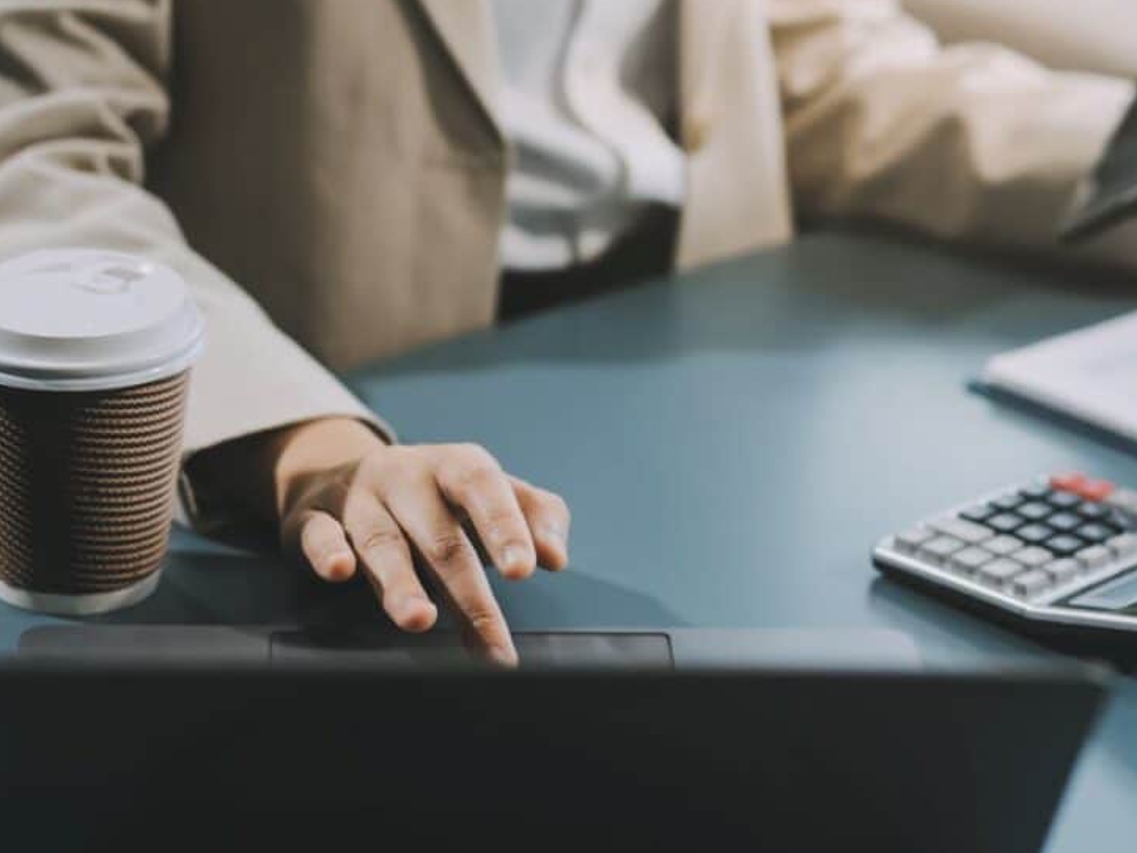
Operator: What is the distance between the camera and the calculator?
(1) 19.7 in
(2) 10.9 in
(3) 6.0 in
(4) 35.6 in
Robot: 4
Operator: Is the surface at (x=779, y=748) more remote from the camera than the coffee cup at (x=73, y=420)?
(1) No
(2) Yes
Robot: 1
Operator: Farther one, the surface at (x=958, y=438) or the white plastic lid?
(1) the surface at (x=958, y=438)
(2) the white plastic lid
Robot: 1
